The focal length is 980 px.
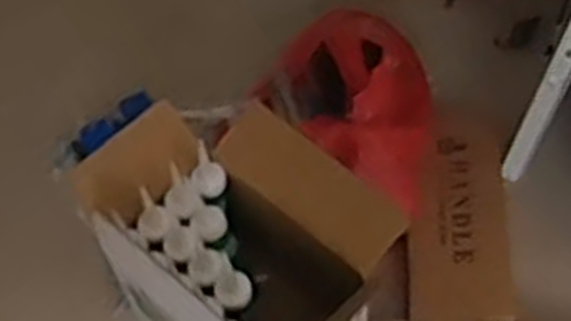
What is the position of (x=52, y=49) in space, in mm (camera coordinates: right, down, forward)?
(-399, -191, 1693)

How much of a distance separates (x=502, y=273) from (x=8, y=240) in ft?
2.515

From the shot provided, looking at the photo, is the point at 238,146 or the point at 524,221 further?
the point at 524,221

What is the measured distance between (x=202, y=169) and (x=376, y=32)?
14.05 inches

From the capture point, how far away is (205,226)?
4.390 feet

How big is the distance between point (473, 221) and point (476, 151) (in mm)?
143

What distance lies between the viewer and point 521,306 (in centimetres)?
148.2

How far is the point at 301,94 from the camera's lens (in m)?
1.730

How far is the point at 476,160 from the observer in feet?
5.318

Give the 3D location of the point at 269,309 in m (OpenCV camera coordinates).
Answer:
(-0.023, 0.223, 1.482)

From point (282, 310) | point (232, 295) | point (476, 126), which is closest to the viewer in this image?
point (232, 295)

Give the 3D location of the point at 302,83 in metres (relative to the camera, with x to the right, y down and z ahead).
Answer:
(0.031, -0.135, 1.720)

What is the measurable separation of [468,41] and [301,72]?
30.3 centimetres

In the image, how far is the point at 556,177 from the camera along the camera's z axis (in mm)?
1558

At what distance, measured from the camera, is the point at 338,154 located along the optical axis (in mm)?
1420

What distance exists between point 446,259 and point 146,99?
595 mm

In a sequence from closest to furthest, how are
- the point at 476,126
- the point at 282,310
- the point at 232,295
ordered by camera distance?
the point at 232,295
the point at 282,310
the point at 476,126

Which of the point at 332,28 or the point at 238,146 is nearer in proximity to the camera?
the point at 238,146

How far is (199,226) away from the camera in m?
1.335

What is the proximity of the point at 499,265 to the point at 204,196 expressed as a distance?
1.571ft

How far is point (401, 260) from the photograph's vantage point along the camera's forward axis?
1486mm

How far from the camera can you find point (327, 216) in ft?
4.395
